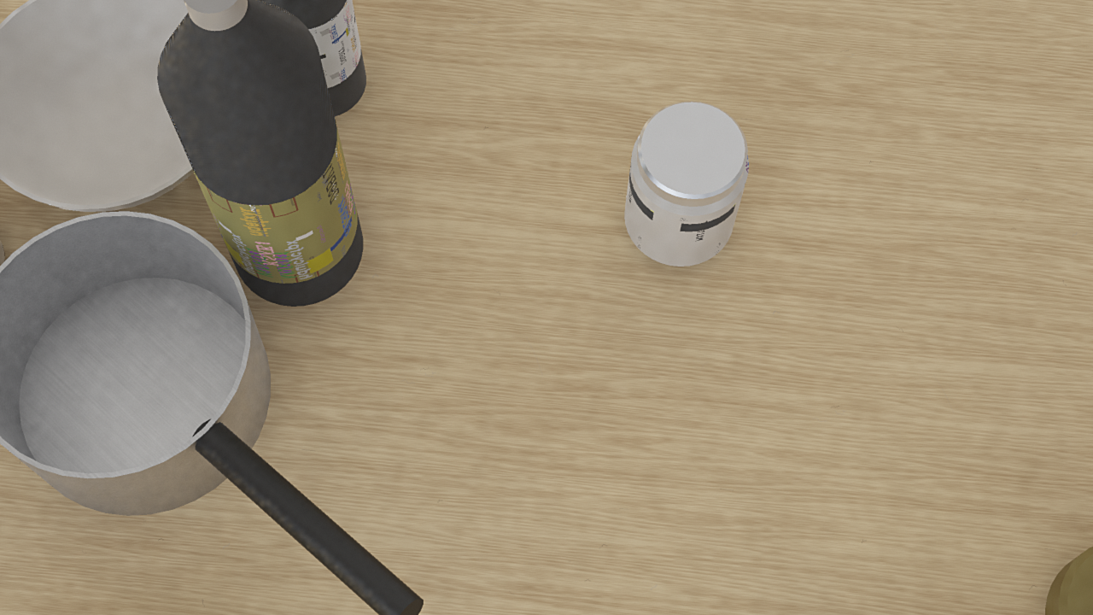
**Question:** How far does the bowl located at (88, 103) lie from the point of view of this shot?
**Answer:** 1.100 metres.

**Question:** How far does the jar located at (686, 183) lie from the point of view of this shot?
**Answer:** 0.968 metres.

**Question:** How far does the bottle located at (264, 146) lie from the point of view of this shot?
**Answer:** 0.844 metres.

**Question:** How far does the spot at pixel (218, 571) lie from the point of view of this shot?
**Answer:** 0.982 metres.

**Question:** How far does the spot at pixel (173, 401) lie from the point of view of this shot?
**Answer:** 1.019 metres.

**Question:** How far does the spot at pixel (44, 457) lie from the point of view of this shot?
**Answer:** 1.004 metres.

**Question:** What distance is the pot located at (143, 380) from the camera at?
**Answer:** 1.024 metres.

**Question:** At what distance from the camera does the spot at pixel (33, 95) appear?
**Answer:** 1.087 metres.

